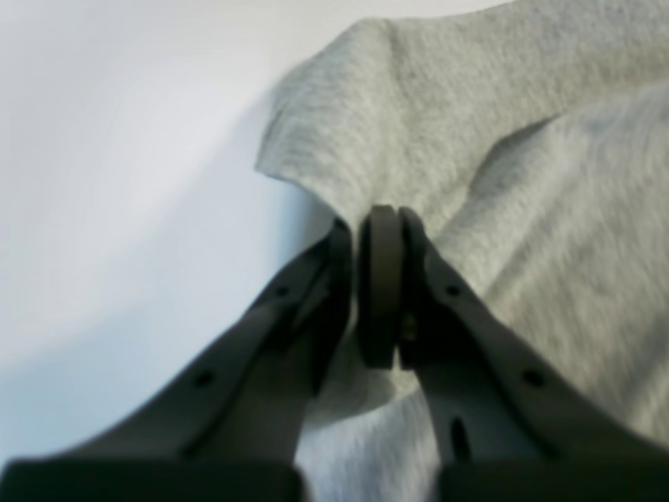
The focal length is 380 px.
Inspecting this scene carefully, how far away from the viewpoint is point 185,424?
2.21 inches

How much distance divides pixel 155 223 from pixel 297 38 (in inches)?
4.95

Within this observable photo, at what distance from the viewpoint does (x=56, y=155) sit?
0.24 meters

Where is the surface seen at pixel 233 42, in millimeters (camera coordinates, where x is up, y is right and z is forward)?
(114, -55, 214)

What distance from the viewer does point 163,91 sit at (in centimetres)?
22.6

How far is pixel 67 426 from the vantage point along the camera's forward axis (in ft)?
0.71

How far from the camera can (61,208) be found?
0.24 meters

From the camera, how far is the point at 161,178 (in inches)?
8.76

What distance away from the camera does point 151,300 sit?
0.22 m

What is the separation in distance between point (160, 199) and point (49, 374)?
4.53 inches

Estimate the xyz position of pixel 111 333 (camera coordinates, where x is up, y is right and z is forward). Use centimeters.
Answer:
(-4.5, -12.1, 21.9)

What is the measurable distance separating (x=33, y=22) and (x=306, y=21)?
0.551 ft

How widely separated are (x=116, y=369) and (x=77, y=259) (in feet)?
0.23

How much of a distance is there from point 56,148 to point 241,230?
133 millimetres

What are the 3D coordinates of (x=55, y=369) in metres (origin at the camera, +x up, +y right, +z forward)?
(-0.066, -0.154, 0.224)

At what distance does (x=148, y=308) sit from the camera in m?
0.21

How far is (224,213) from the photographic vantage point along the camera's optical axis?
0.677ft

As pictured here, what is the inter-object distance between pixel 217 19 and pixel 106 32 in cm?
6.9
